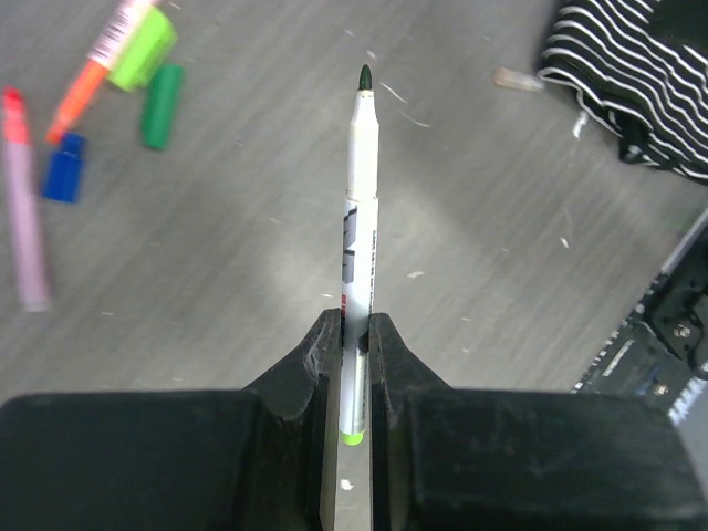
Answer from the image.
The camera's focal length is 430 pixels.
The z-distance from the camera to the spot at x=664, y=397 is 382 mm.
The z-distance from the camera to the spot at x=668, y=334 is 364 mm.
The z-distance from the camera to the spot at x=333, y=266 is 267 mm.
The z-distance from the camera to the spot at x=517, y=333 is 322 mm.
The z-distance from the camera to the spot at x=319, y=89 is 247 mm.
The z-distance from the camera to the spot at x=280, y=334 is 263 mm.
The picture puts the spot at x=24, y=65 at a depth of 201 mm.
